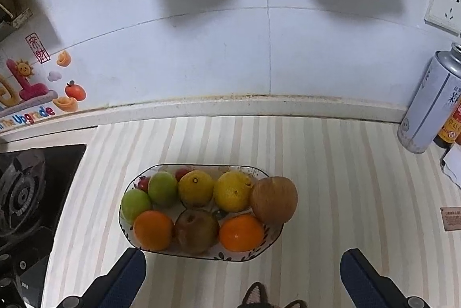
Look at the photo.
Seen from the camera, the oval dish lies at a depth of 34.1 centimetres.
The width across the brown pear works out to 6.5 centimetres.
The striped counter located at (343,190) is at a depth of 40.2 centimetres.
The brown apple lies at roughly 32.5 centimetres from the camera.
